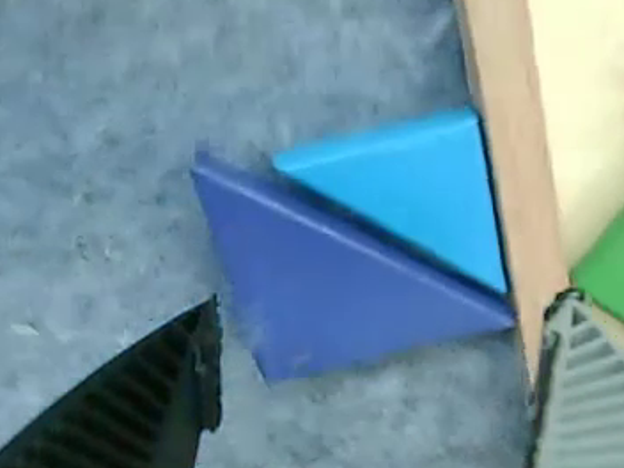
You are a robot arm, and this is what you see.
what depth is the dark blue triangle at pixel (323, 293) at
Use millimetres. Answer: 141
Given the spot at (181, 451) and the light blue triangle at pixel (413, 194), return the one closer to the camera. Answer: spot at (181, 451)
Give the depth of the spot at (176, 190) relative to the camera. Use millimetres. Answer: 143
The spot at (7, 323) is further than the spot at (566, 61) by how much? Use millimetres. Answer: 20
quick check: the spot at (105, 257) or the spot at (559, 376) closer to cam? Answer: spot at (559, 376)
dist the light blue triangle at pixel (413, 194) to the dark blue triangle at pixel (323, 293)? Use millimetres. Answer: 24
